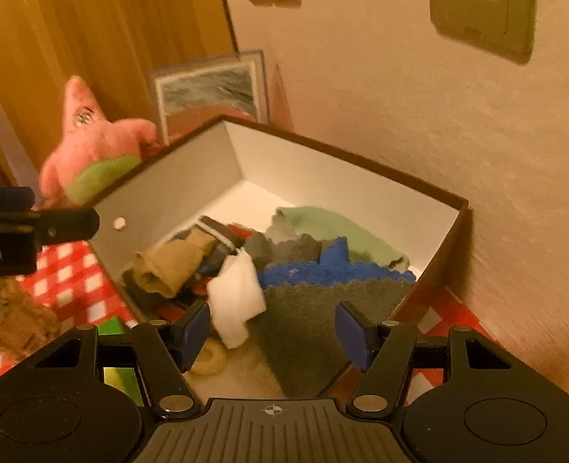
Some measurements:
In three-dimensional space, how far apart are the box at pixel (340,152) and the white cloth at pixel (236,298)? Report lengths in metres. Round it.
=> 0.17 m.
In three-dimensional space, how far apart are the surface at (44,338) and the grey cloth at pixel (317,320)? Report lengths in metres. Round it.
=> 0.34 m.
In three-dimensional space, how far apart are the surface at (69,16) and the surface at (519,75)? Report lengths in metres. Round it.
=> 0.68 m.
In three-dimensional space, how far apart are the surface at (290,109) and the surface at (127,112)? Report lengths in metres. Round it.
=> 0.34 m.
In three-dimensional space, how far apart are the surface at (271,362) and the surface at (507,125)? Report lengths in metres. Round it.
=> 0.25 m.
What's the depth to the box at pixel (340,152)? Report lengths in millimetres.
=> 320 mm.
